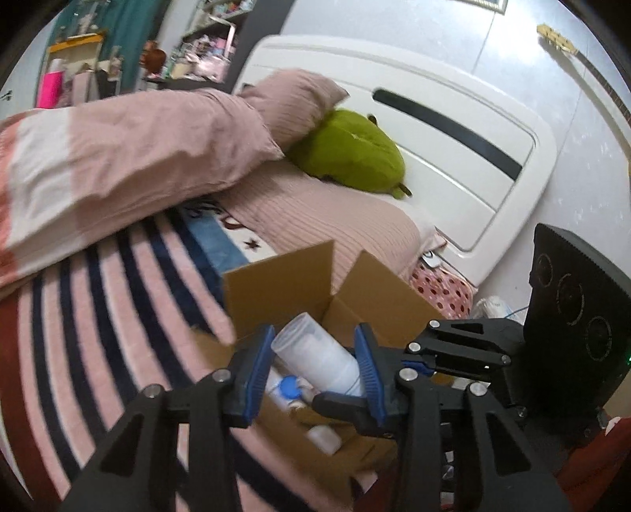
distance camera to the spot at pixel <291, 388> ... 25.0 centimeters.
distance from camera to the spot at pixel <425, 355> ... 12.1 centimeters.
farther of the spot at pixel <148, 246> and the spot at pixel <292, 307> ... The spot at pixel <148, 246>.
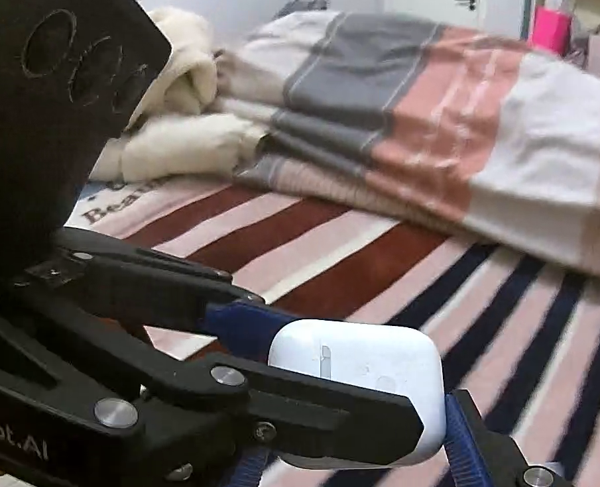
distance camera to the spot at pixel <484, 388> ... 32.9 centimeters.
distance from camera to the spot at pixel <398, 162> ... 56.6 centimeters.
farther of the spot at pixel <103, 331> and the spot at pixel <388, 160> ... The spot at pixel <388, 160>.
